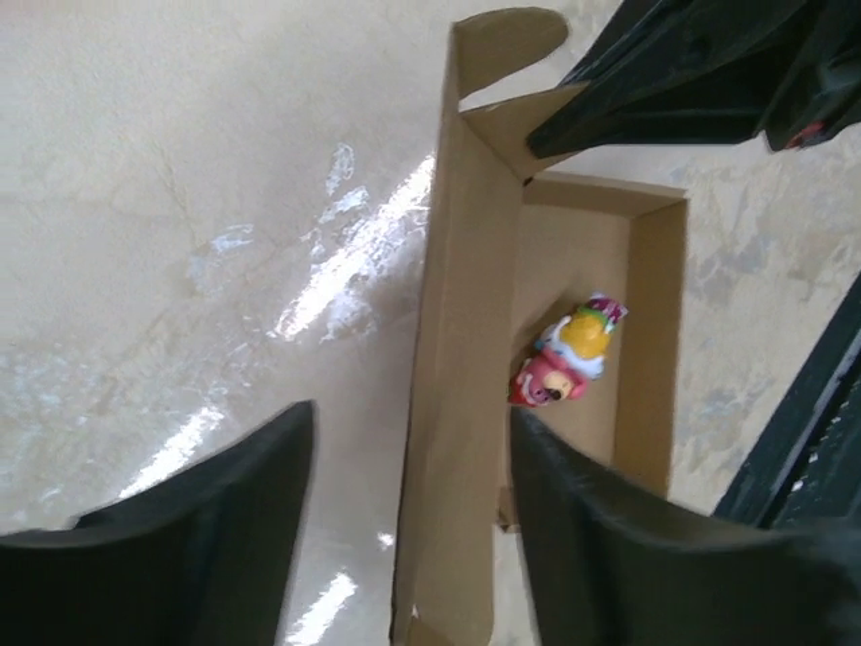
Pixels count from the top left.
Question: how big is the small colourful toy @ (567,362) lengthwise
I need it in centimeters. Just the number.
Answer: 7.3

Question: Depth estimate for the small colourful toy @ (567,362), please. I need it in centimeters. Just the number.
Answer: 28.7

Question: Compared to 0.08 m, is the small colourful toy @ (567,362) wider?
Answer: no

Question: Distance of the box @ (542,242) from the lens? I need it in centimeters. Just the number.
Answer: 33.1

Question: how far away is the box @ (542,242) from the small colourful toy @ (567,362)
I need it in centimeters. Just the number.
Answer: 8.5

